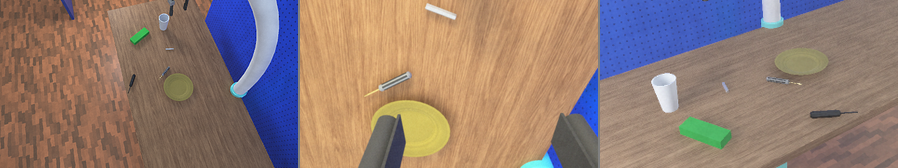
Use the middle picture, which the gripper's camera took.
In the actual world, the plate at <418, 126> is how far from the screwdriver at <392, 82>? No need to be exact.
128 mm
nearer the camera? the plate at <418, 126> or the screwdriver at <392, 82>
the screwdriver
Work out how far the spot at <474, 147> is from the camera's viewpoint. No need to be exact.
536 mm
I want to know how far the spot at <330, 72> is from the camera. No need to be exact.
426 mm
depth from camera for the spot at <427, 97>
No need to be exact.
455 mm
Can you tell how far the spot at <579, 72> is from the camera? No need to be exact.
416 mm
